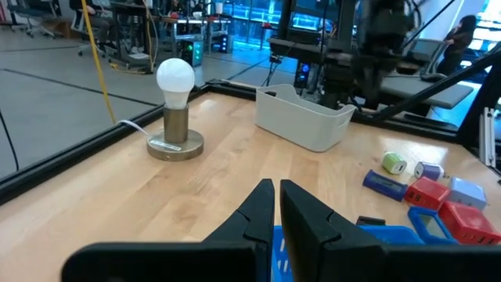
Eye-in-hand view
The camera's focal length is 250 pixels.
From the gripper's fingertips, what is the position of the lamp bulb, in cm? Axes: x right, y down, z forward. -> -12.8, -12.9, 27.5
